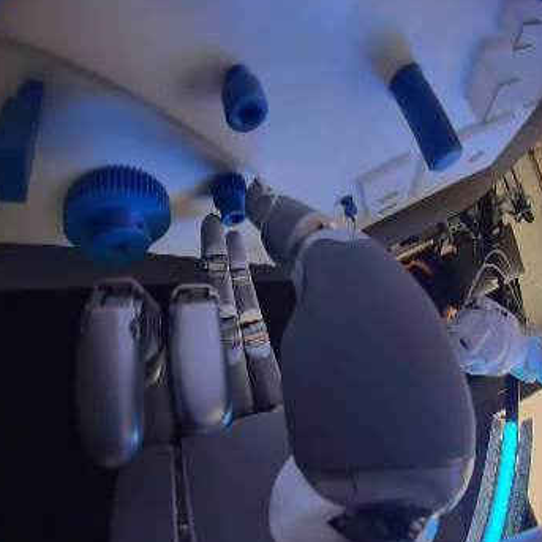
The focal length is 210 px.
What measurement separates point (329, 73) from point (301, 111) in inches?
0.85

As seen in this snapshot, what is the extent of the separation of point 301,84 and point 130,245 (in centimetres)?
10.8

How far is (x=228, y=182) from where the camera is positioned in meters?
0.122

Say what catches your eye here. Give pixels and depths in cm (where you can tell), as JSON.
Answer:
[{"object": "blue block", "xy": [16, 139]}, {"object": "short blue cylinder", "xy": [425, 114], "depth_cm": 7.0}, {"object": "small blue peg", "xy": [231, 195], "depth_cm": 12.2}, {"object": "blue gear", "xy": [117, 212], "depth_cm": 9.1}]

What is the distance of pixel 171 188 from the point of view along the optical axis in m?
0.117

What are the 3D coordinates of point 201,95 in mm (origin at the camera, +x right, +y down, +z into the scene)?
(-28, -55, 72)

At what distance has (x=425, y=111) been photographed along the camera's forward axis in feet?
0.227

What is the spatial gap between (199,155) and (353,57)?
80mm

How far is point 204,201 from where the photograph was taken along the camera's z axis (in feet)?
0.461

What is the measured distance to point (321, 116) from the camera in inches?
3.88

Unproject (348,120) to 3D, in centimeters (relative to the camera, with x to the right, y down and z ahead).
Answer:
(4.2, -6.9, 10.5)

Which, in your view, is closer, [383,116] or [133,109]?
[133,109]

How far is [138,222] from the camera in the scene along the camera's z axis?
99 millimetres

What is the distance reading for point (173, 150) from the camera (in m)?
0.092

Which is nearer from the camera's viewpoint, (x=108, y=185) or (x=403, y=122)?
(x=108, y=185)

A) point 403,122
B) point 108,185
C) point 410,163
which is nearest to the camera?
point 108,185

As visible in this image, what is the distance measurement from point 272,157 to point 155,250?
0.123 m

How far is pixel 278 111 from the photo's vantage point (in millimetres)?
90
